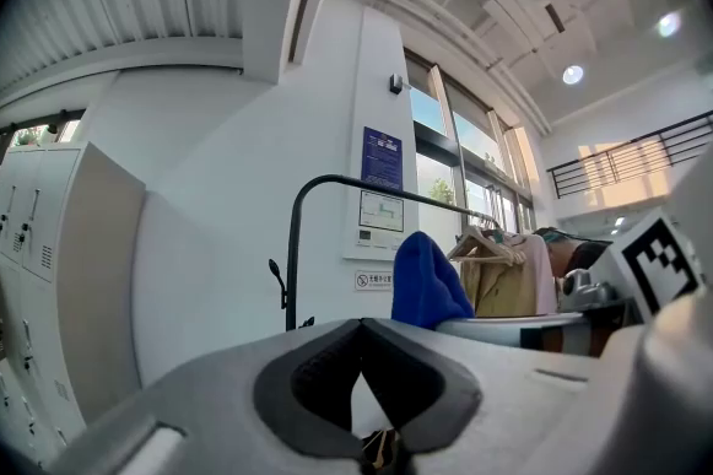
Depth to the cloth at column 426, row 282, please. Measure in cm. It's about 12.5 cm away.
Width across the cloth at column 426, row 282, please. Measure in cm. Approximately 5.6 cm.
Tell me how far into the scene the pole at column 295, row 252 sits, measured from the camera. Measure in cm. About 43.5 cm.
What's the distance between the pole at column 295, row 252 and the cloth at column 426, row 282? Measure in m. Best guess: 0.373 m.
